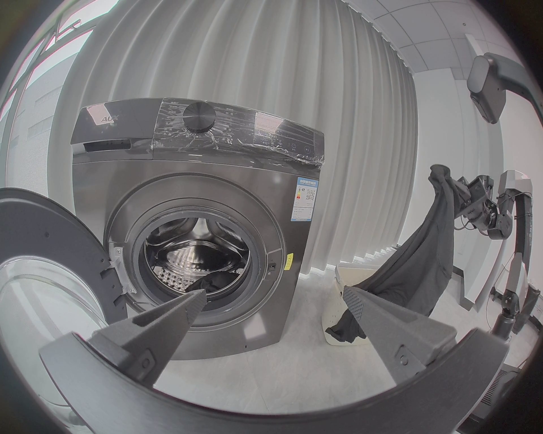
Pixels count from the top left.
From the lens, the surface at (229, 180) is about 0.281 m away.
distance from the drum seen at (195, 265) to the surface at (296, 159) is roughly 0.629 m
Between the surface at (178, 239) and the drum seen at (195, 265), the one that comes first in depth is the surface at (178, 239).
